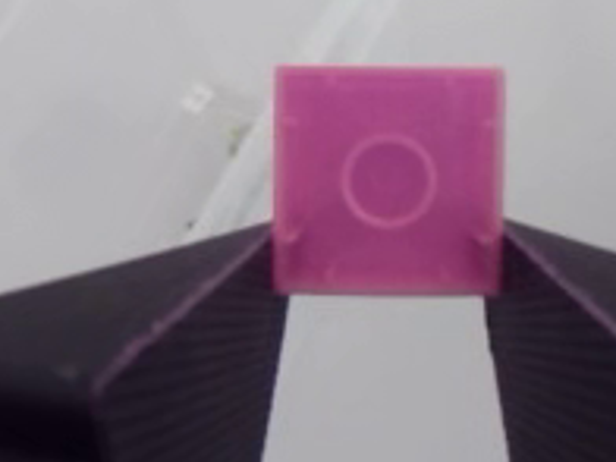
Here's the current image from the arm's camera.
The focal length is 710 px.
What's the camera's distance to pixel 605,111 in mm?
about 363mm

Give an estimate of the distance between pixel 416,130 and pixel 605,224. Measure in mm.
about 281mm

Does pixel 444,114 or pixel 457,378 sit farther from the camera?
pixel 457,378

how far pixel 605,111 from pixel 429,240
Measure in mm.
about 313mm

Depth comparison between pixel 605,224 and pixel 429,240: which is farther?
pixel 605,224

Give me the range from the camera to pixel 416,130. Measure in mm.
about 91mm

